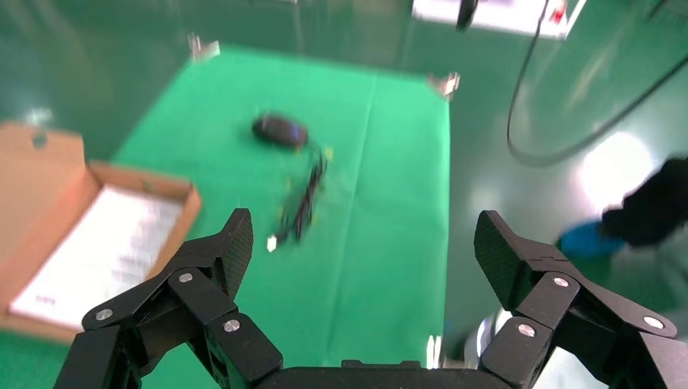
Prompt: What's the distance from my viewpoint to the spot at pixel [602, 339] in mm? Roughly is fine.
Response: 97 mm

Prompt: How far is the spot at pixel [109, 340] away from the spot at pixel [556, 298] in mm? Roughly is fine.
Response: 116 mm

Prompt: Depth estimate for the spot at pixel [617, 341], please. Answer in mm. Roughly is fine.
Response: 94 mm

Prompt: What's the camera's distance to the spot at pixel [566, 284] in mm? Roughly is fine.
Response: 103 mm

